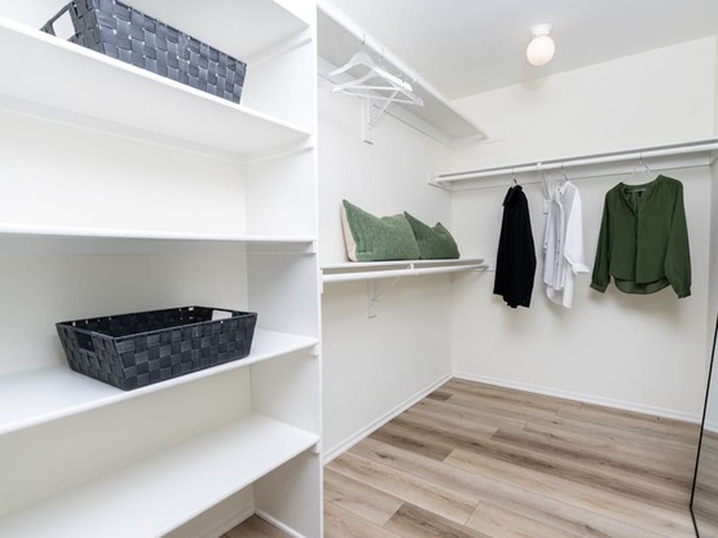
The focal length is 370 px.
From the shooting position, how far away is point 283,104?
1.39 metres

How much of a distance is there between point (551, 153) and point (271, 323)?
236 centimetres

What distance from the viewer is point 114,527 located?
0.98m

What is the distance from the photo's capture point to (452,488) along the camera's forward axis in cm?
172

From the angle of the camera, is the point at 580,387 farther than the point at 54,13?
Yes

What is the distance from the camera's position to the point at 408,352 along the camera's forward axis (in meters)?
2.62

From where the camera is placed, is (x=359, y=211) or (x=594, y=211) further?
(x=594, y=211)

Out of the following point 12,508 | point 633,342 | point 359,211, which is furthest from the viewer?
point 633,342

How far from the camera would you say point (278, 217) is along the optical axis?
1455 mm

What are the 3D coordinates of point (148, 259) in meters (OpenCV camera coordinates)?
(-0.71, -0.03, 1.31)

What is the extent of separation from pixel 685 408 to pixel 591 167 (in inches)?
66.3

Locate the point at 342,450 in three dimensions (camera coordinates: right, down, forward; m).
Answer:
(-0.09, 1.02, 2.09)

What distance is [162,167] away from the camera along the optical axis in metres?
1.32

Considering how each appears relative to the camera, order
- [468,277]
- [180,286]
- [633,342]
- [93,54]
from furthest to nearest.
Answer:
1. [468,277]
2. [633,342]
3. [180,286]
4. [93,54]

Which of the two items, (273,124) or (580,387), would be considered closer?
(273,124)

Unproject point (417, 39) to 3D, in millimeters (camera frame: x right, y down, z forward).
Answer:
(347, -1346, 2157)

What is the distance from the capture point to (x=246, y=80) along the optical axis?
1511 mm

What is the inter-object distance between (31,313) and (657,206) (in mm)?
2958

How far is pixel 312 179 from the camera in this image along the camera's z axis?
1339 millimetres

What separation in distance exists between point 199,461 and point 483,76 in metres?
2.85

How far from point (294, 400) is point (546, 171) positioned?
232 cm

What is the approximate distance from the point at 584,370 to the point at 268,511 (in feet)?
7.43

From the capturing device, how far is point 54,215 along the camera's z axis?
1.10m
